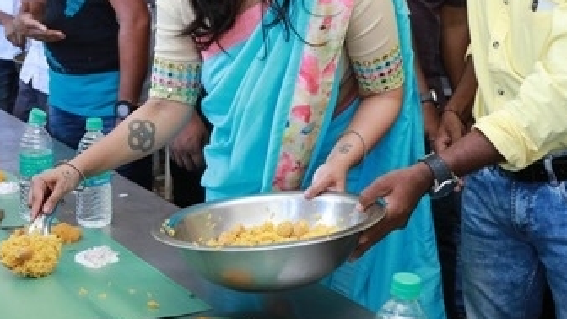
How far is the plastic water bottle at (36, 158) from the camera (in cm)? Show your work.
Edge pixels: (31, 110), (30, 222)
Actual size ≈ 31.0 cm
Apparent size = sqrt((31 - 30)^2 + (222 - 110)^2) = 112 px
Focal length ≈ 880 px
Depth = focal length * actual size / apparent size = 880 * 31.0 / 112 = 243.6 cm
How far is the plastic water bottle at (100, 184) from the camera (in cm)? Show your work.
Edge pixels: (94, 117), (93, 229)
Actual size ≈ 27.0 cm
Apparent size = sqrt((94 - 93)^2 + (229 - 117)^2) = 112 px
Depth = focal length * actual size / apparent size = 880 * 27.0 / 112 = 212.1 cm
